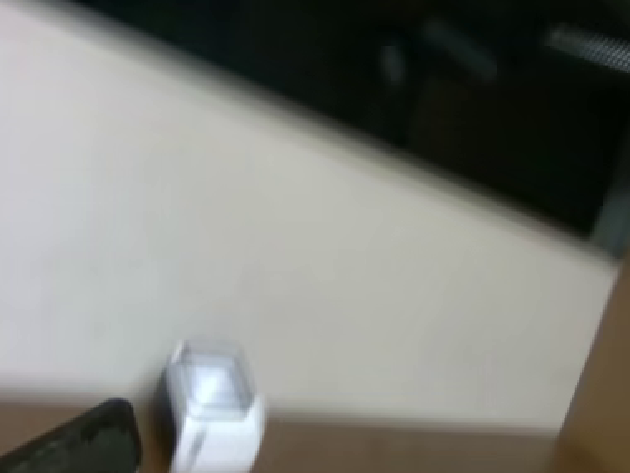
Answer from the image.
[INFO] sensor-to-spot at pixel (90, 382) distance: 0.64 m
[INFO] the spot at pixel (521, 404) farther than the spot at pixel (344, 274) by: 0.24 m
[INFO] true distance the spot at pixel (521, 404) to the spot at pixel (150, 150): 0.80 m
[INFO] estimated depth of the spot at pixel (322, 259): 0.73 m
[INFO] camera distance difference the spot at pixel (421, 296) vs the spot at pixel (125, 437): 0.72 m
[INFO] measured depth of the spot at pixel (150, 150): 0.61 m
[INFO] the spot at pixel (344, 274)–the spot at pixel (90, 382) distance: 0.33 m
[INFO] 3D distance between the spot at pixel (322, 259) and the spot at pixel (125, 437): 0.63 m
